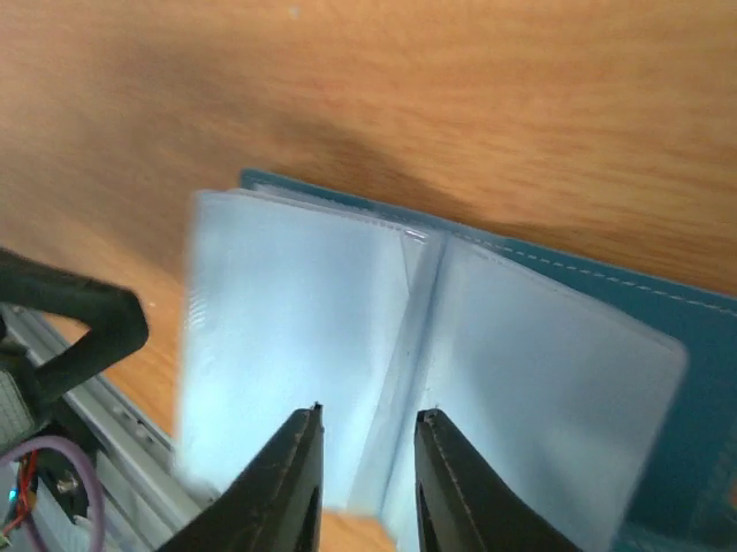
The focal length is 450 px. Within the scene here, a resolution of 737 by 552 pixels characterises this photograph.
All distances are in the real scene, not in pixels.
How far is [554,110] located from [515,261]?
36mm

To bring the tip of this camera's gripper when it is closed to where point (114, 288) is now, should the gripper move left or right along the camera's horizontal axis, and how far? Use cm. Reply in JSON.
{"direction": "left", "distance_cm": 6.8}

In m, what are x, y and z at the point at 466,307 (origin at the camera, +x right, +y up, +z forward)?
(0.025, -0.008, 0.110)

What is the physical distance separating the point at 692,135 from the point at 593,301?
0.038 meters

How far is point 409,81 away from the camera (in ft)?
0.404

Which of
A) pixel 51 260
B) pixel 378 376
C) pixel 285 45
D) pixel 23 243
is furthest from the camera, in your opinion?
pixel 23 243

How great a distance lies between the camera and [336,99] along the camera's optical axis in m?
0.139

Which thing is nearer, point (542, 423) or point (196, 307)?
point (542, 423)

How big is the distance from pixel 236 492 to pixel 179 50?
182mm

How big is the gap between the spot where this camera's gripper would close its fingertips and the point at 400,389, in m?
0.030

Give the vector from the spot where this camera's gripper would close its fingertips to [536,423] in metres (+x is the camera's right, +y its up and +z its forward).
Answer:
(0.038, 0.000, 0.006)

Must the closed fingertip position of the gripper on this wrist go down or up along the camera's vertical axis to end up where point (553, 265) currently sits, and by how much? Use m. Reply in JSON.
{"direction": "up", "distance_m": 0.036}

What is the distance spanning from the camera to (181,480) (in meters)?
0.243

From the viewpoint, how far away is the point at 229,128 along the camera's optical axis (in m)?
0.171

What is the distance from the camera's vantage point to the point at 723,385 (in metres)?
0.089

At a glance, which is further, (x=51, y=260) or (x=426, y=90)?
(x=51, y=260)

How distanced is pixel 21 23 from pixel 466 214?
0.314 metres

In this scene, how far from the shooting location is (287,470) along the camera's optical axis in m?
0.068

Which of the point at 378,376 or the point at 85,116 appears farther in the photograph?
the point at 85,116

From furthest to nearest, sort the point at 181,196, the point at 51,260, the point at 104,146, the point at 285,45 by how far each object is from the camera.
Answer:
1. the point at 51,260
2. the point at 104,146
3. the point at 181,196
4. the point at 285,45

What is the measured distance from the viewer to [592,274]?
3.98 inches

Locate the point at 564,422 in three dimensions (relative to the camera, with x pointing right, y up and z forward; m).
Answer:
(0.044, -0.033, 0.099)

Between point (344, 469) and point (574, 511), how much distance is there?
68 mm

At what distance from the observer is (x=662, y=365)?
9.1 centimetres

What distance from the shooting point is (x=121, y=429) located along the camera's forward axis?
0.908 ft

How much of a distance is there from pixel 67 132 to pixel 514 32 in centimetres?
25.6

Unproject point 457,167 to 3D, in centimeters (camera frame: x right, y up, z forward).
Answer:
(2.4, 2.8, 11.8)
